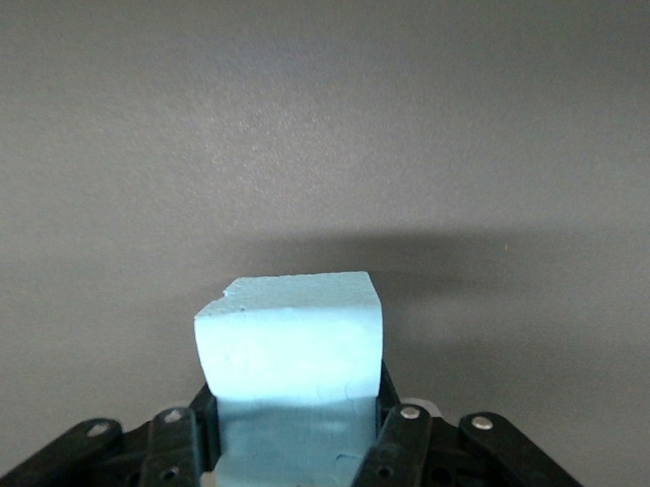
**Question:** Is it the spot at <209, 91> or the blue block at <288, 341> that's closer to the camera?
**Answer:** the blue block at <288, 341>

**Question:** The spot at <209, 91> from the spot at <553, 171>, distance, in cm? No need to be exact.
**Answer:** My estimate is 15 centimeters.

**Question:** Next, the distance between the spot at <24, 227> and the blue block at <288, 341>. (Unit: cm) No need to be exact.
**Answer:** Best guess: 14 centimeters.

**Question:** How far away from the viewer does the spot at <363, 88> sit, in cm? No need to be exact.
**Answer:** It's about 17 centimeters away.

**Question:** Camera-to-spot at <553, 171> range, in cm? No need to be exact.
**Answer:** Looks like 17 centimeters.

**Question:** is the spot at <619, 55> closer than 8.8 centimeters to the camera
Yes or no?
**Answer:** No

